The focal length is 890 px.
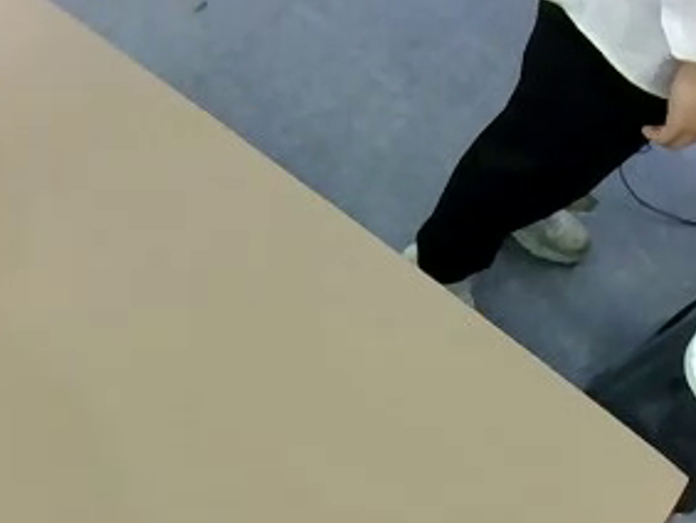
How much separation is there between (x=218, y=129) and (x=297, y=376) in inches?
10.97

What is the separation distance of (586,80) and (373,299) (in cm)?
45.1

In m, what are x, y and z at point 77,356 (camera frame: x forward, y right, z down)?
(0.782, -0.246, 0.083)

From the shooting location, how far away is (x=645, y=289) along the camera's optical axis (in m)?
1.917

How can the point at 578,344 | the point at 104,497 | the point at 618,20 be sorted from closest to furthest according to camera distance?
the point at 104,497 → the point at 618,20 → the point at 578,344

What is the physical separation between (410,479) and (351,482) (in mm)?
53

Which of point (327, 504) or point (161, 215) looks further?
point (161, 215)

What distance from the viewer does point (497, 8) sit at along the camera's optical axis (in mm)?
2252

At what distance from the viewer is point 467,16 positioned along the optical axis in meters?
2.226

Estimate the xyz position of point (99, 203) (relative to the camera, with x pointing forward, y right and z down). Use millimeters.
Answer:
(855, -243, -60)

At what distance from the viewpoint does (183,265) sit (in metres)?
0.835

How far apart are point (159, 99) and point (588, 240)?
125.5 centimetres

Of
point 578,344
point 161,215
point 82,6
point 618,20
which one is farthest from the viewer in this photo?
point 82,6

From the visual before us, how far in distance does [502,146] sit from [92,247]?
68.3 centimetres

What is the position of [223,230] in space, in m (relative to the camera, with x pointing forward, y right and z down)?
(0.856, -0.120, -0.031)

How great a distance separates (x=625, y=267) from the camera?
76.27 inches

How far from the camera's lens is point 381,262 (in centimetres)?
85.8

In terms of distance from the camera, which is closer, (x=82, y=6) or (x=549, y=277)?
(x=549, y=277)

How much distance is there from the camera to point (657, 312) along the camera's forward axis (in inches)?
74.66

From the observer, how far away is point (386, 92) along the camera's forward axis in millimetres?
2072

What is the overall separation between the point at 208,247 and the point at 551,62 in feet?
1.758

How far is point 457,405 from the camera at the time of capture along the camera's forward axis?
802mm

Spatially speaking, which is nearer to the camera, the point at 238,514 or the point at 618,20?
the point at 238,514
